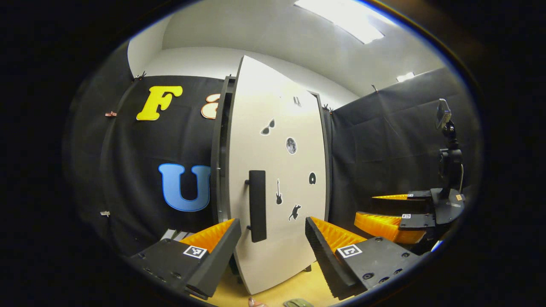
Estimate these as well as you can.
the point at (185,189) distance from lens (m):
0.65
measured depth of the point at (184,242) (m):
0.07
distance from camera to the point at (208,150) (m):
0.75
